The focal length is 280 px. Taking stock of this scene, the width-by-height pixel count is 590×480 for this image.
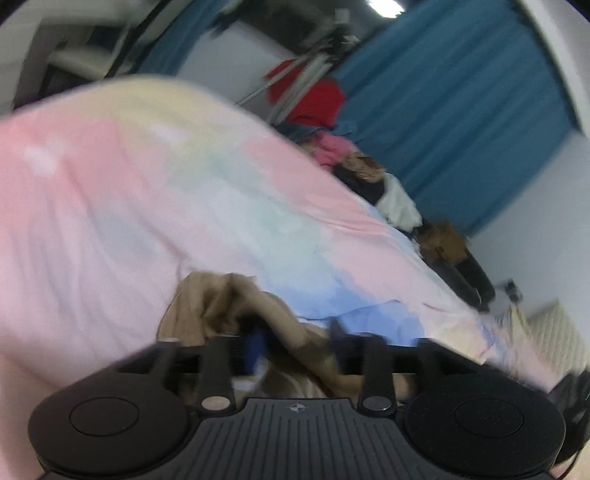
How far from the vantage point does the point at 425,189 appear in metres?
1.748

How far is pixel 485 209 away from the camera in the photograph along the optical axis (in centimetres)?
181.7

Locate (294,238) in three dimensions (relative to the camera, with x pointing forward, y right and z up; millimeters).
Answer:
(372, -3, 23)

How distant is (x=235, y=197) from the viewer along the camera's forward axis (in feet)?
1.033

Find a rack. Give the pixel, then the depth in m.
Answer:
(304, 84), 0.927 m

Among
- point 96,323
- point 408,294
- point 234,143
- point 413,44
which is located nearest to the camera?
point 96,323

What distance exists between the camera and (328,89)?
3.616 feet

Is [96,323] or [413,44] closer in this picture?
[96,323]

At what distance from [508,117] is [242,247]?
2145 mm

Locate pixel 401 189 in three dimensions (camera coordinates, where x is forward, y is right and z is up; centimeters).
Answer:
(138.7, 57.0, 35.8)

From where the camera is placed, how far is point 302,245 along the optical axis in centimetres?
37.8

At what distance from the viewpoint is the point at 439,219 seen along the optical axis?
189.2cm

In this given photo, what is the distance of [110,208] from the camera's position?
18.6 centimetres

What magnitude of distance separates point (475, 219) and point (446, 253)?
51.7cm

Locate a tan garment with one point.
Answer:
(221, 305)

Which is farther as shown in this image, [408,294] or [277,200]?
[408,294]

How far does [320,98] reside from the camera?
1.125 meters

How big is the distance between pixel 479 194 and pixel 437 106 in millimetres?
787

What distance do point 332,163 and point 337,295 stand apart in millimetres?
1096
